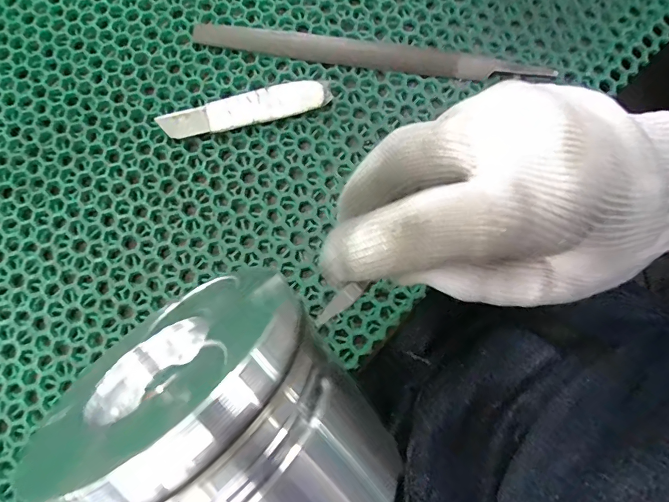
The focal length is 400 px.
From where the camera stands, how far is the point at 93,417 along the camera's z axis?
0.391ft

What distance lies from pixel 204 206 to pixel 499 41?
9.20 inches

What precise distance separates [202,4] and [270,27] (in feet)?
0.170

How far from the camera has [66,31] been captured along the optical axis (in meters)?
0.282

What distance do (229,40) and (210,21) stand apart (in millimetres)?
21

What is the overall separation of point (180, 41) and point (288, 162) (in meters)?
0.117

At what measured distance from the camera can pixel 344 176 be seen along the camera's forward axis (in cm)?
26.6

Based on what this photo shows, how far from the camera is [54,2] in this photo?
28.6cm

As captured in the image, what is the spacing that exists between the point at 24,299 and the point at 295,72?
0.226m

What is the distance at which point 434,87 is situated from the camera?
27.7 centimetres

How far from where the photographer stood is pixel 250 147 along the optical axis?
10.48 inches

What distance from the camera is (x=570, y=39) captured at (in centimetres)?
28.4

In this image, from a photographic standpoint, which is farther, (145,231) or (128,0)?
(128,0)

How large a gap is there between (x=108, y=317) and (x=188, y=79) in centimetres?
16.4

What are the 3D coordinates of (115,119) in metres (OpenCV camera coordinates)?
(-0.146, -0.088, 0.270)

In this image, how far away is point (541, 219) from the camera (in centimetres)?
11.2

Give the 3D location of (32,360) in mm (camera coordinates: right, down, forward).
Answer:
(-181, 65, 241)

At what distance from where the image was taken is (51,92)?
0.273 m

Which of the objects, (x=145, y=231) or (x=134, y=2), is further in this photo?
(x=134, y=2)

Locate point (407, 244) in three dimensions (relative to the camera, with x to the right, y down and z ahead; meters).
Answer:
(0.021, -0.002, 0.115)
